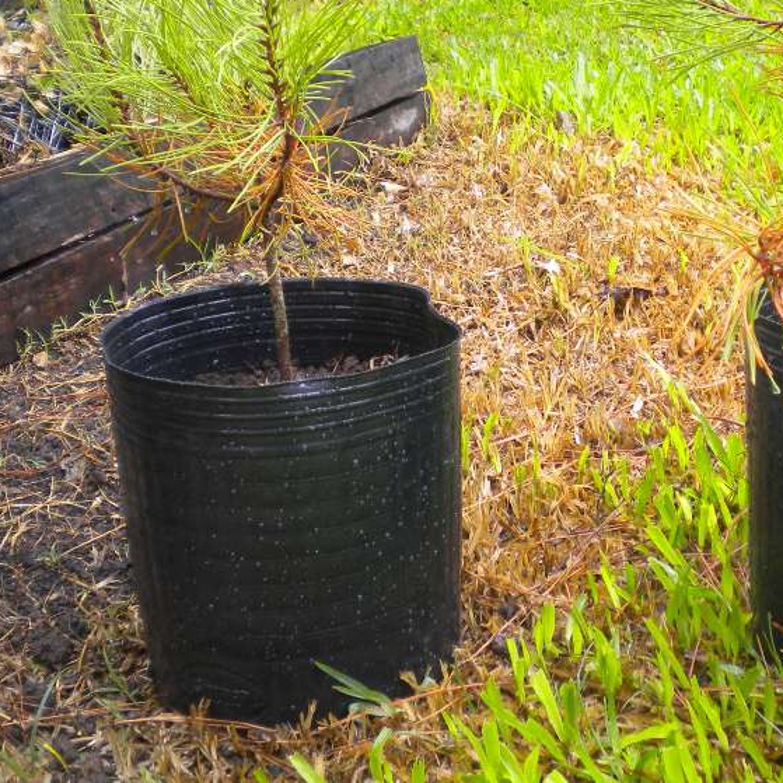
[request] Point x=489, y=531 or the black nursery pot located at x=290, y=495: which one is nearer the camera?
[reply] black nursery pot located at x=290, y=495
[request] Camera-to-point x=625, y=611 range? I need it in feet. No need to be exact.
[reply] 4
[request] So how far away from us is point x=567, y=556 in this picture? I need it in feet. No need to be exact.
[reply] 4
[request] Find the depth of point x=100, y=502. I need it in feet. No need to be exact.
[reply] 4
